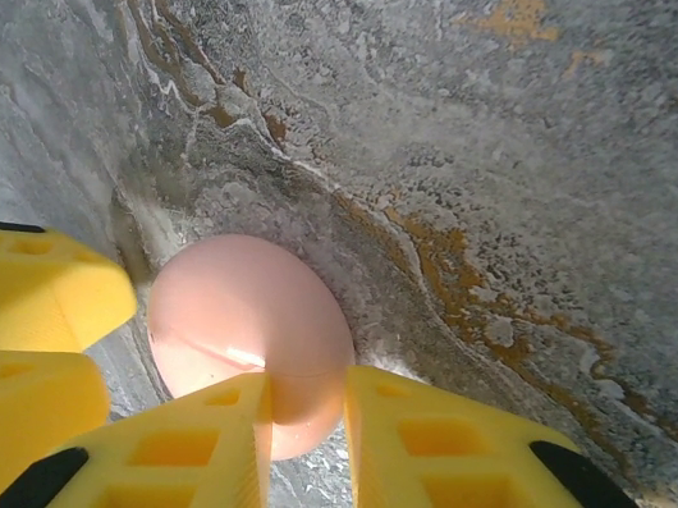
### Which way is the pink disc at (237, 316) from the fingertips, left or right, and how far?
That's 1.3 centimeters left.

